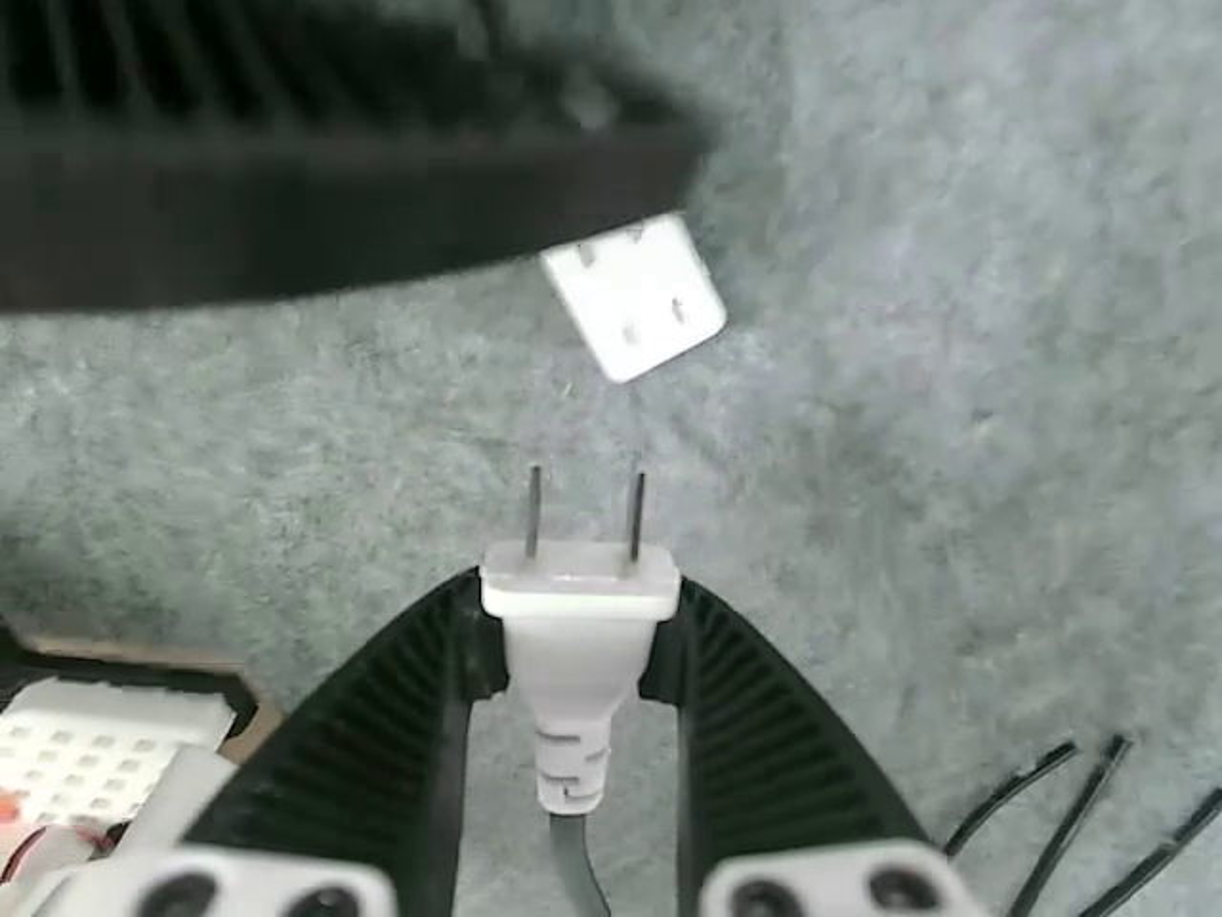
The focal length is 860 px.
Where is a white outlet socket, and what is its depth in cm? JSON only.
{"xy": [634, 300], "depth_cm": 19.3}
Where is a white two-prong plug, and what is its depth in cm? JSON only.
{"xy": [579, 583], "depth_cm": 11.8}
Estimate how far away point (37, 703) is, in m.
0.237
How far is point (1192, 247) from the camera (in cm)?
21.2
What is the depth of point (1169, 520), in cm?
24.2
